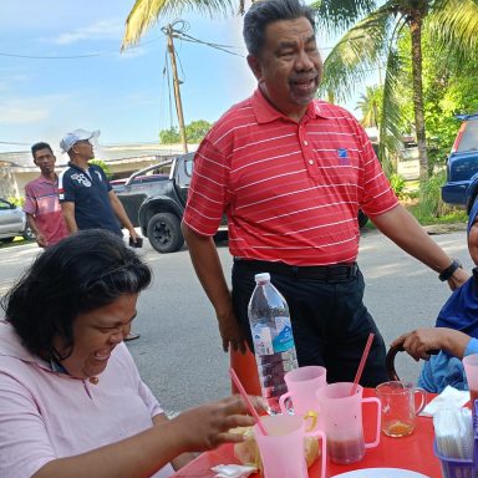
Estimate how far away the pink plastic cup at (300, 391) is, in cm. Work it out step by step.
Edge pixels: (305, 366), (305, 416)
Physical size: about 13.5 cm
Apparent size = 416 - 366 = 50 px
Focal length: about 650 px
Distance = focal length * physical size / apparent size = 650 * 13.5 / 50 = 175.5 cm
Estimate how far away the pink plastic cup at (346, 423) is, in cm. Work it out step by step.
Edge pixels: (349, 382), (349, 464)
Physical size: about 19.9 cm
Apparent size = 464 - 382 = 82 px
Distance = focal length * physical size / apparent size = 650 * 19.9 / 82 = 157.7 cm
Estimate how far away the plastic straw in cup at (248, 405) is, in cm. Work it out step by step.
Edge pixels: (229, 370), (266, 434)
Physical size: about 15.6 cm
Apparent size = sqrt((266 - 229)^2 + (434 - 370)^2) = 74 px
Distance = focal length * physical size / apparent size = 650 * 15.6 / 74 = 137.0 cm
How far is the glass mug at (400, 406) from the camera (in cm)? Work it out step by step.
Edge pixels: (399, 381), (399, 438)
Physical size: about 15.4 cm
Apparent size = 438 - 381 = 57 px
Distance = focal length * physical size / apparent size = 650 * 15.4 / 57 = 175.6 cm
